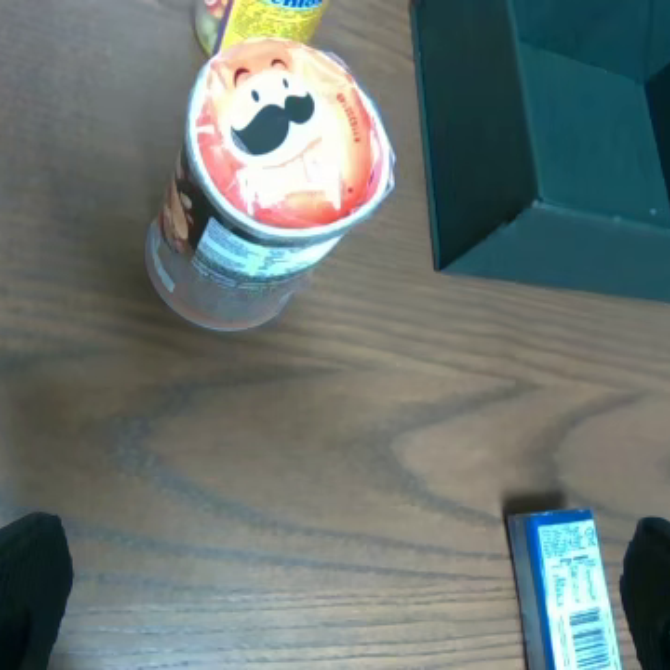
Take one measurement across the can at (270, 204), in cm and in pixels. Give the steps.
Real size: about 11.7 cm
Opposite edges: (232, 329), (319, 50)
Size in the image = sqrt((319 - 232)^2 + (329 - 50)^2) = 292 px
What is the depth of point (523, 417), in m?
0.320
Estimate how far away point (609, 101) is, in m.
0.423
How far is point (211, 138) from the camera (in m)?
0.181
